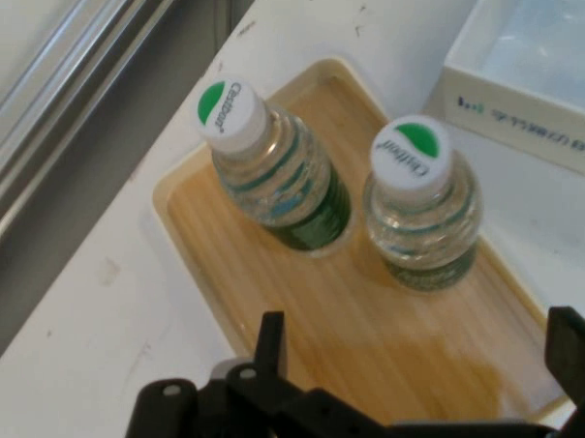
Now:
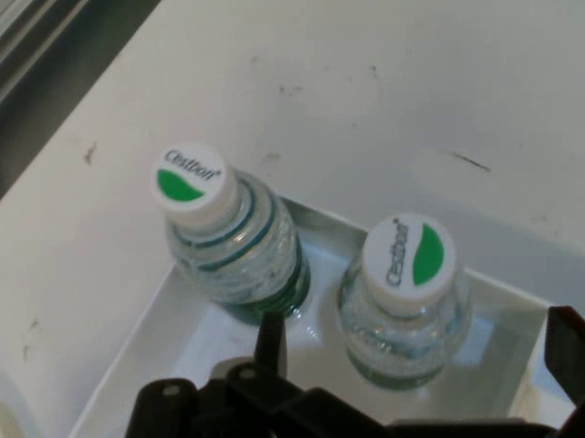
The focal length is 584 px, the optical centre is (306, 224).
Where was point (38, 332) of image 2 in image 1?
[366, 16]
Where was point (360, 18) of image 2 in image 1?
out of view
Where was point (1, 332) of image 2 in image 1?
[332, 19]
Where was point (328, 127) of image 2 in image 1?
out of view
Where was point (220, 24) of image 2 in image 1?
out of view
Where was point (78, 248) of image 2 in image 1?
out of view
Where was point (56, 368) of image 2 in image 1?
[387, 42]
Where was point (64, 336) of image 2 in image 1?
[390, 17]
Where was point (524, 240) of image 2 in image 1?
out of view
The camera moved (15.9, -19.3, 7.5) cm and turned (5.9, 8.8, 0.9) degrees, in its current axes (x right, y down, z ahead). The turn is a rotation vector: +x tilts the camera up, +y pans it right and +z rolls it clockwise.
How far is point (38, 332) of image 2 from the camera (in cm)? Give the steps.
Same point in image 1: (366, 16)
Lens distortion: small
With the camera's turn undone = (366, 16) rotated by (-5.9, -8.8, -0.9) degrees = (273, 82)
Parallax in y = 82 - 332 = -250 px
Pixels from centre = 82 - 224 = -142 px
Depth = (focal length * move down - pixels from centre * move ahead) / parallax = (584 * (-19.3) - (-142) * 7.5) / (-250) = (-11271.2 - (-1065)) / (-250) = -10206.2 / (-250) = 40.8 cm
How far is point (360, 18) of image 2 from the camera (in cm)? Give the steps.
Same point in image 1: out of view, so can't triangulate
Depth ≈ 46.9 cm
